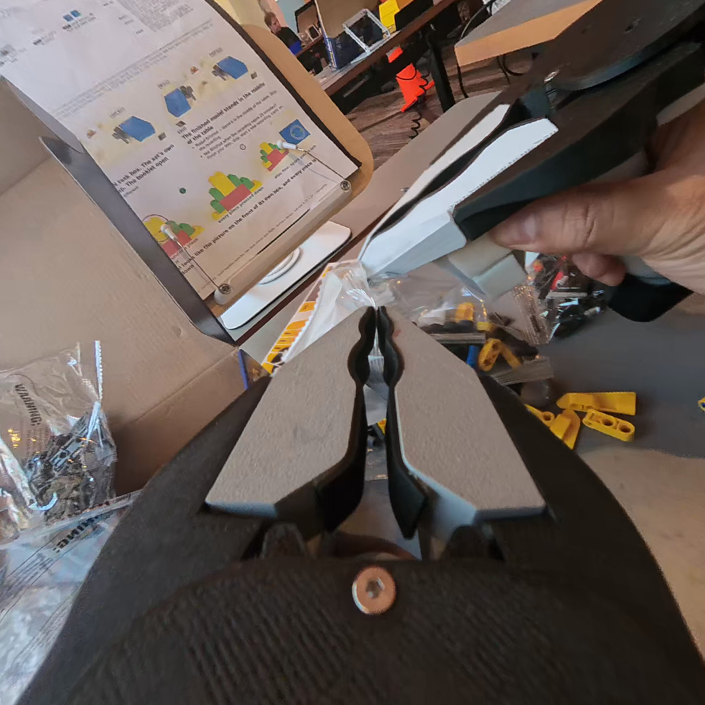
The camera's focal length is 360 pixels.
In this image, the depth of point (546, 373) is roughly seven inches.
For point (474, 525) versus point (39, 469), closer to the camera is point (474, 525).
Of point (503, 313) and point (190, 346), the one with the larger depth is point (190, 346).
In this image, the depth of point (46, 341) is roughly thirteen inches.
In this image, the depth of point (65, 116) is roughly fifteen inches.
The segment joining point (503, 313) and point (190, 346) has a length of eleven inches.
